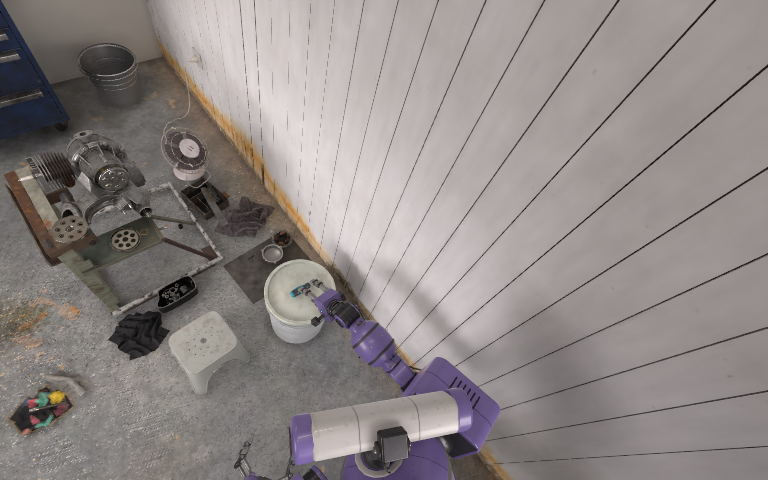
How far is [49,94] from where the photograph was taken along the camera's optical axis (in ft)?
6.458

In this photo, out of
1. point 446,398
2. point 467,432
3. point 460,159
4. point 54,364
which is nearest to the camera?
point 446,398

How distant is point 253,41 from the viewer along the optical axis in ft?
5.187

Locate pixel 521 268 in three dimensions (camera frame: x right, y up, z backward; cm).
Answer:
(36.2, -7.5, -104.8)

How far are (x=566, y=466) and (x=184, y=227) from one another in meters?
2.003

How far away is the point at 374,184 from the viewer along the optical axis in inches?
55.21

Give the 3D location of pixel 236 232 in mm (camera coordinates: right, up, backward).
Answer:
(-787, 40, -2126)

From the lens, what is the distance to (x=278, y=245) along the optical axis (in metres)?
2.145

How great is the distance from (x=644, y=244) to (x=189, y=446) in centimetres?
175.9

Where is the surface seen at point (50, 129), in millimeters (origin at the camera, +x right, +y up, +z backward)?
(-1851, 613, -2212)

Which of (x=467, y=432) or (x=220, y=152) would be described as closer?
(x=467, y=432)

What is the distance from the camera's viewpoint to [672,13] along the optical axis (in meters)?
0.571

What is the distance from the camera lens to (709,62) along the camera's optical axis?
0.566 meters

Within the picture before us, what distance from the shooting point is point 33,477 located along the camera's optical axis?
1470 mm

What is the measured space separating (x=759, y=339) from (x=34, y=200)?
2.049m

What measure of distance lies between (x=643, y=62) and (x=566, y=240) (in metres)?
0.389

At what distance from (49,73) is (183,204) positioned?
118.4 cm

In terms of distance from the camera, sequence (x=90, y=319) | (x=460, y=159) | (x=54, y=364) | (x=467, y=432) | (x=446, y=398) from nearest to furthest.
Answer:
(x=446, y=398)
(x=467, y=432)
(x=460, y=159)
(x=54, y=364)
(x=90, y=319)

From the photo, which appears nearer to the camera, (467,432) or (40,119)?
(467,432)

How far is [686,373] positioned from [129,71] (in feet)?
9.106

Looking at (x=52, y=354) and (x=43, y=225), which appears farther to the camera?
(x=52, y=354)

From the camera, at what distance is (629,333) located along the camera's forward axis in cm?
88.8

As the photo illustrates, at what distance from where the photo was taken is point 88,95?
2.383 metres
